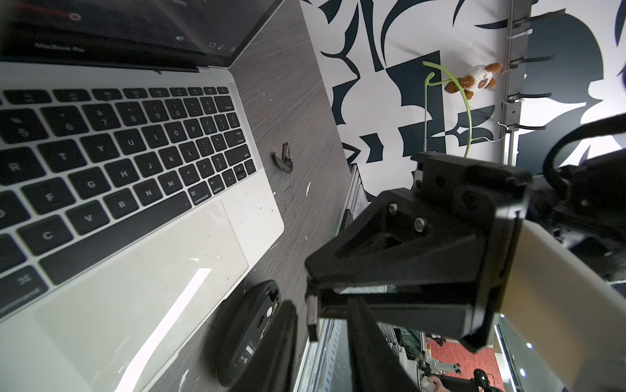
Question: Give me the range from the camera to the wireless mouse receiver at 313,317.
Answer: About 95 millimeters from the camera.

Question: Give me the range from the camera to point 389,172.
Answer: About 780 millimeters from the camera.

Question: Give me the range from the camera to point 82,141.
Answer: About 143 millimeters from the camera.

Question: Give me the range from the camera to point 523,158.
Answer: About 619 millimeters from the camera.

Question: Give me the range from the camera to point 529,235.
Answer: About 96 millimeters from the camera.

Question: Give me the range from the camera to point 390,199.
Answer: About 136 millimeters from the camera.

